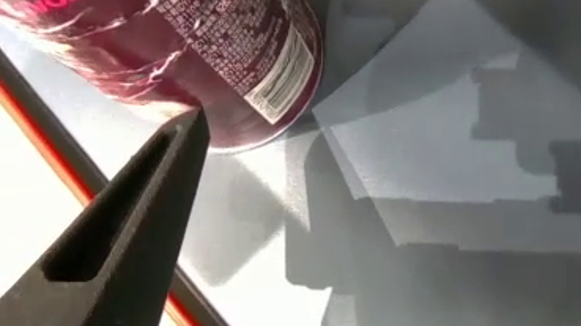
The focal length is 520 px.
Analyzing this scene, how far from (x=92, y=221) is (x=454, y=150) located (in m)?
0.127

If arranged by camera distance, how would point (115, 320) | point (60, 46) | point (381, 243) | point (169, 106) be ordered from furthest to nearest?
point (381, 243) → point (169, 106) → point (60, 46) → point (115, 320)

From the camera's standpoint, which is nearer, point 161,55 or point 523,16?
point 161,55

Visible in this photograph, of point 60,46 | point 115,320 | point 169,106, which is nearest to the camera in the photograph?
point 115,320

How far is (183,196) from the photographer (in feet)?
0.372

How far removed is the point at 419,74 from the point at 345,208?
0.187 feet

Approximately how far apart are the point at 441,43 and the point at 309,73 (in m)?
0.056

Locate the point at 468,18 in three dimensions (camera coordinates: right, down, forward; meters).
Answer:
(0.067, -0.055, 0.187)

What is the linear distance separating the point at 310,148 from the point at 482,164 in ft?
0.207

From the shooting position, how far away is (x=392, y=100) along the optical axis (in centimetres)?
18.9

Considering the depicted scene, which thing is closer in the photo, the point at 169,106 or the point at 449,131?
the point at 169,106

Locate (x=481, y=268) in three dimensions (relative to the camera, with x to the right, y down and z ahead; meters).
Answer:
(0.066, 0.037, 0.172)

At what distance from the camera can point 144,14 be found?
10.1 cm

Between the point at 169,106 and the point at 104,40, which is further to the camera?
the point at 169,106

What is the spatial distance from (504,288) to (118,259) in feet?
0.436

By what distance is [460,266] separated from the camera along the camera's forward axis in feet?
0.571

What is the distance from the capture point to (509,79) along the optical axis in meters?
0.180

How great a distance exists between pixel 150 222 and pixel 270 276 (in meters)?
0.097

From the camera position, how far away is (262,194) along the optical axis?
0.194 metres

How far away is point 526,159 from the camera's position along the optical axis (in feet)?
0.571

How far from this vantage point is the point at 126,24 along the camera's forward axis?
102mm

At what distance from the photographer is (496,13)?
18.4 centimetres

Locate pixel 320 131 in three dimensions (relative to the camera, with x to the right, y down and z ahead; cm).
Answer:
(1.2, -1.2, 19.3)
